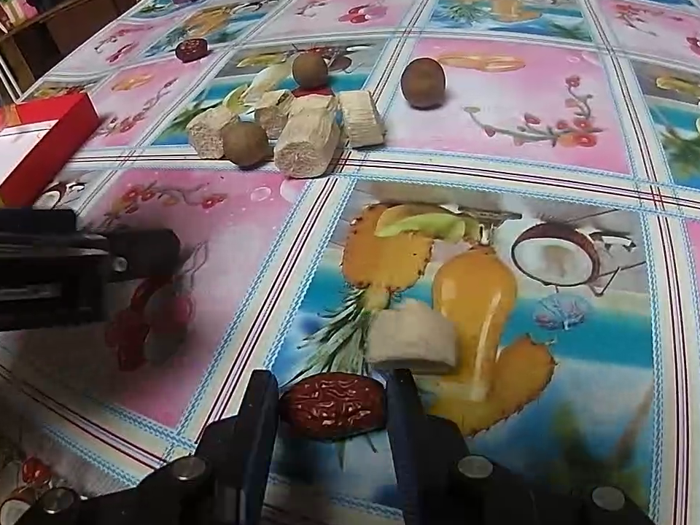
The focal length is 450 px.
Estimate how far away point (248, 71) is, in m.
0.294
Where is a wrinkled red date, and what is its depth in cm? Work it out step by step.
Pixel: (332, 407)
Edge pixels: (333, 372), (333, 442)
Size in pixels = 442 − 372 = 70 px
Physical size ≈ 1.9 cm
Distance from the camera = focal length × physical size ÷ size in pixels = 450 × 1.9 ÷ 70 = 12.2 cm
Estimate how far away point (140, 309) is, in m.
0.169
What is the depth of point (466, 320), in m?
0.138
